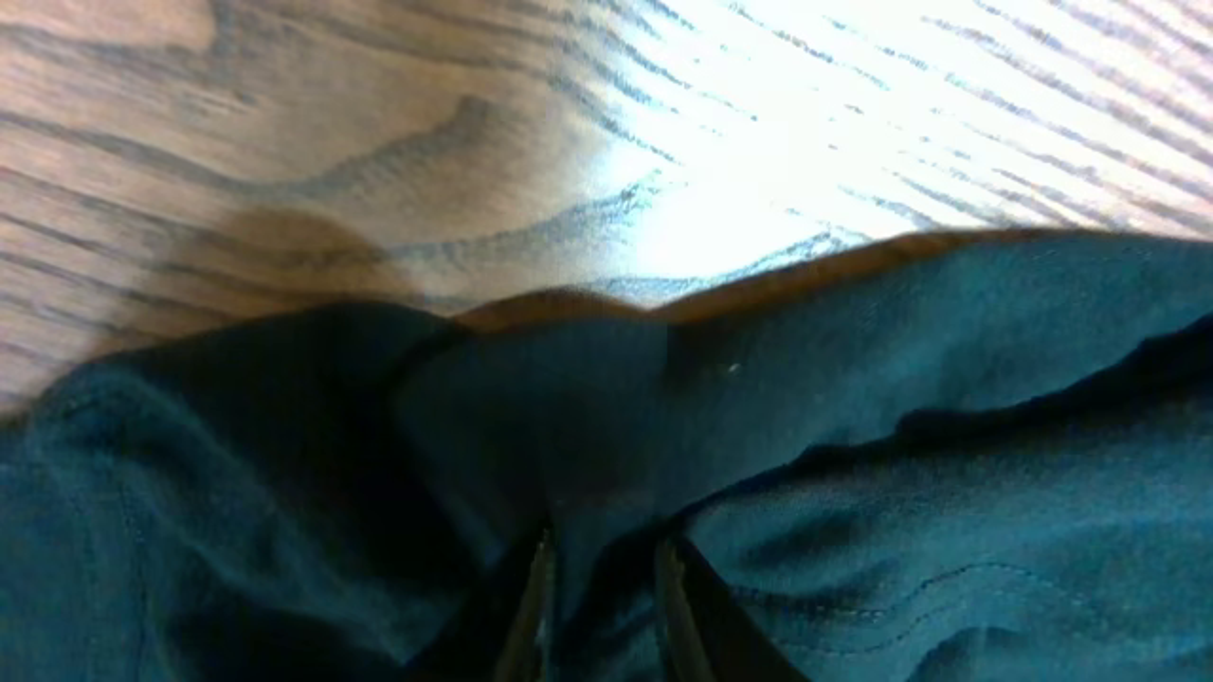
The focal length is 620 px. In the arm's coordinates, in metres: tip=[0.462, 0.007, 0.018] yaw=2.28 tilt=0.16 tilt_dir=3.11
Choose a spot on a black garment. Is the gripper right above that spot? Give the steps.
Black garment: at (916, 442)
Where the gripper would land: (597, 518)
Gap right in the picture: about 0.058 m
Gap up in the picture: about 0.009 m
Picture right, in the arm's axes = (cos(yaw), sin(yaw)) = (cos(2.28), sin(2.28)) = (-0.651, 0.759)
Picture up, in the arm's axes = (-sin(yaw), cos(yaw)) = (-0.759, -0.651)
Move = gap right * picture right + gap up * picture up = 0.058 * (-0.651, 0.759) + 0.009 * (-0.759, -0.651) = (-0.045, 0.038) m
New position = tip + move = (0.462, 0.007) + (-0.045, 0.038) = (0.417, 0.045) m
Distance to move = sqrt((-0.045)^2 + 0.038^2) = 0.059 m
Lined up (within 0.02 m)? 0.059 >= 0.02, so no
